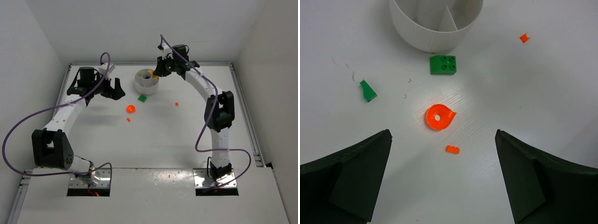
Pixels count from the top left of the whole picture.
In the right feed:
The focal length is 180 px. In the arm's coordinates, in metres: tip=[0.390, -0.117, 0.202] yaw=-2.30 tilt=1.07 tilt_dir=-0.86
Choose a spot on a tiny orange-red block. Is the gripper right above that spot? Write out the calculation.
Tiny orange-red block: pixel (452, 149)
Spot straight below the gripper: (423, 141)
Offset right in the image ≈ 0.056 m
Offset up in the image ≈ -0.016 m
Image right, in the arm's axes = (cos(yaw), sin(yaw)) = (cos(-2.30), sin(-2.30)) = (-0.666, -0.746)
Image up, in the arm's axes = (-sin(yaw), cos(yaw)) = (0.746, -0.666)
Move = offset right * image right + offset up * image up = 0.056 * (-0.666, -0.746) + (-0.016) * (0.746, -0.666) = (-0.049, -0.031) m
Target = tip + move = (0.390, -0.117) + (-0.049, -0.031) = (0.341, -0.148) m
Distance to move = sqrt((-0.049)^2 + (-0.031)^2) = 0.058 m
Lined up (within 0.02 m)? 0.058 >= 0.02, so no
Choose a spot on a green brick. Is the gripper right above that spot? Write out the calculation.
Green brick: pixel (443, 64)
Spot straight below the gripper: (423, 141)
Offset right in the image ≈ 0.033 m
Offset up in the image ≈ 0.140 m
Image right, in the arm's axes = (cos(yaw), sin(yaw)) = (cos(-2.30), sin(-2.30)) = (-0.666, -0.746)
Image up, in the arm's axes = (-sin(yaw), cos(yaw)) = (0.746, -0.666)
Move = offset right * image right + offset up * image up = 0.033 * (-0.666, -0.746) + 0.140 * (0.746, -0.666) = (0.082, -0.118) m
Target = tip + move = (0.390, -0.117) + (0.082, -0.118) = (0.472, -0.235) m
Distance to move = sqrt(0.082^2 + (-0.118)^2) = 0.144 m
Lined up (within 0.02 m)? 0.144 >= 0.02, so no
